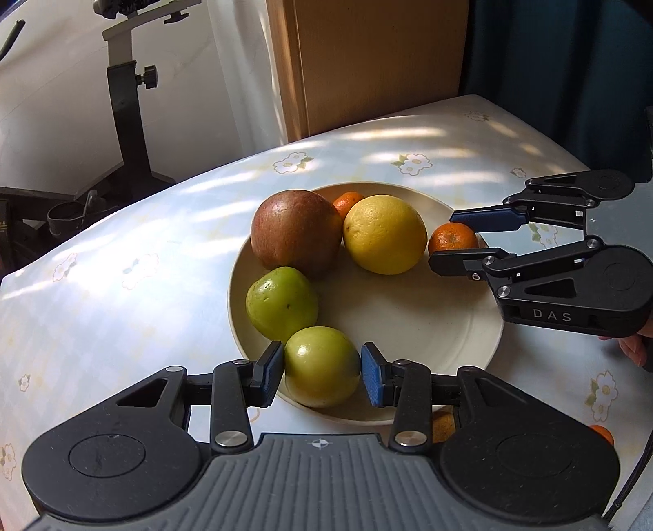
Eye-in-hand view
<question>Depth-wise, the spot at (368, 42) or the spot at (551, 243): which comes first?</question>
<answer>The spot at (551, 243).</answer>
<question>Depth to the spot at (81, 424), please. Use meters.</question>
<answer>Approximately 0.05 meters.</answer>
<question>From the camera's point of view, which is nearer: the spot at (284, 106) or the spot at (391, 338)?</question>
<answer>The spot at (391, 338).</answer>
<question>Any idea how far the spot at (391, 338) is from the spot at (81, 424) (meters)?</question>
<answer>Approximately 0.19 meters.</answer>
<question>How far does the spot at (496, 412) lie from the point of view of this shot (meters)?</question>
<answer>Approximately 0.06 meters.</answer>
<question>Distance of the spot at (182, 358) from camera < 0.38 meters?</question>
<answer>Yes.</answer>
